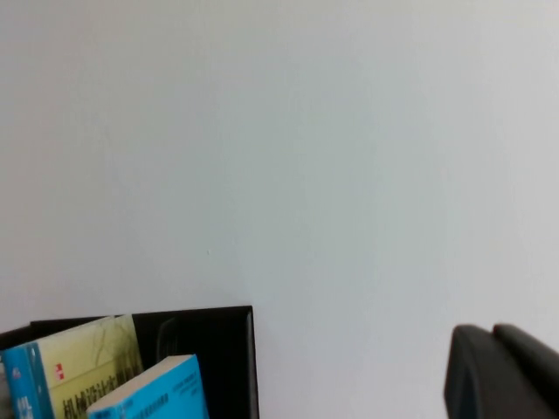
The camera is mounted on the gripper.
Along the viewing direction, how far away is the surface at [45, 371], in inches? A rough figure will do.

16 in.

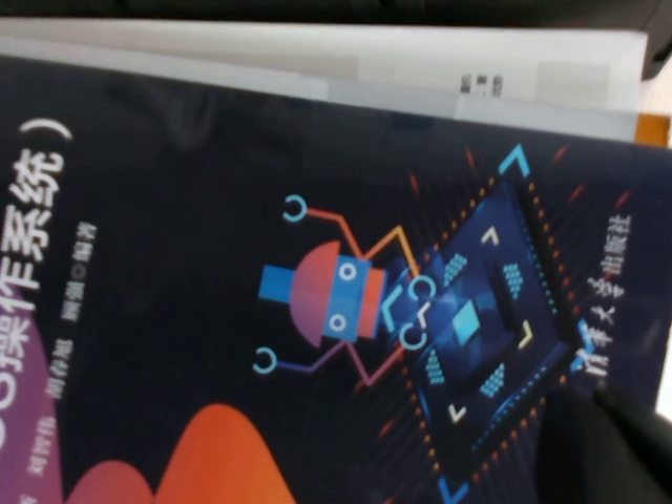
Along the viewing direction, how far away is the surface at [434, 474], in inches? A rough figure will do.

6 in.

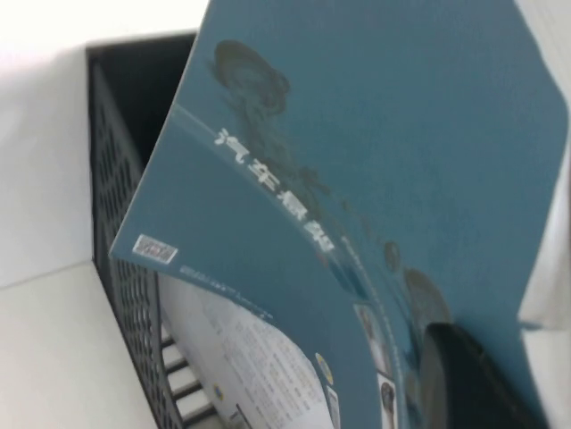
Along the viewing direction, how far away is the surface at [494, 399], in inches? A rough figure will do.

3 in.

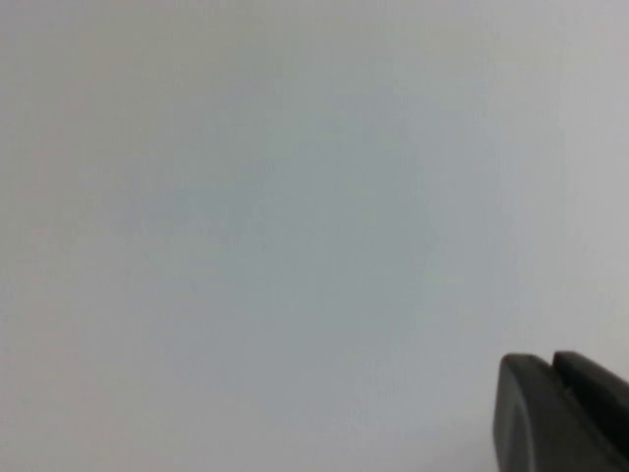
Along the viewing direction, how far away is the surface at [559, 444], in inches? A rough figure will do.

3 in.

